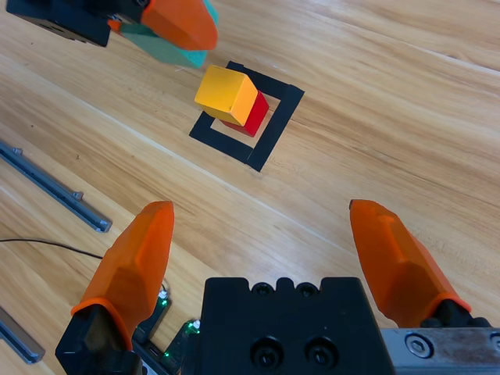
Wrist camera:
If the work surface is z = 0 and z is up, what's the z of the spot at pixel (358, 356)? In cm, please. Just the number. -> 25
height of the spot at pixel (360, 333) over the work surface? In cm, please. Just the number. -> 25
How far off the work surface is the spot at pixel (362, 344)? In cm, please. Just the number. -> 25
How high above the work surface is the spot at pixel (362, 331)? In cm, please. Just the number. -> 25
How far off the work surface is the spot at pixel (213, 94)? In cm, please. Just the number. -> 8
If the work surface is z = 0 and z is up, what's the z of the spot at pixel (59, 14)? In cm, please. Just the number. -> 23
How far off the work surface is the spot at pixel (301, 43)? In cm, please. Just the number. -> 0
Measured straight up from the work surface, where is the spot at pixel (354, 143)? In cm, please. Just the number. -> 0
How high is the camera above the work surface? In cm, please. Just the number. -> 32
